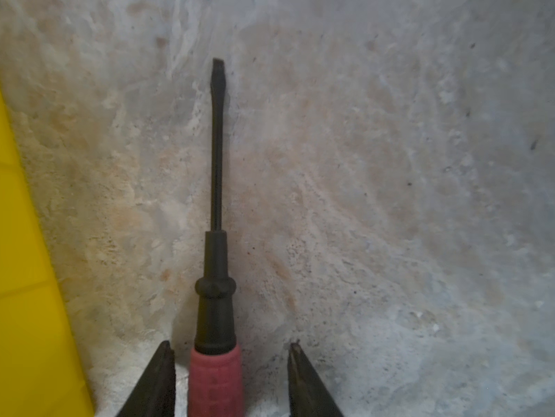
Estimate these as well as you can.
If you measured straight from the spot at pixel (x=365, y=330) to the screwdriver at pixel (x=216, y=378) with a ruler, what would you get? 6.3 centimetres.
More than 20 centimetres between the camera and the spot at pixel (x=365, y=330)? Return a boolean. False
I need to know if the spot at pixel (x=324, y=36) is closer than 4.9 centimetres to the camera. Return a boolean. False
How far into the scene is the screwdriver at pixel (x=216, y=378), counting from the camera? 7.9 centimetres.
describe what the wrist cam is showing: A screwdriver with a red and black handle lies on a mottled grey-beige surface between two dark gripper tips, with something yellow along the left edge.
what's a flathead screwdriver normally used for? It's used to turn slotted screws.
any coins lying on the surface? No, there are no coins in view.
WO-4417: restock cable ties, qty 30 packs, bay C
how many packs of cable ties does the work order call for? 30 packs
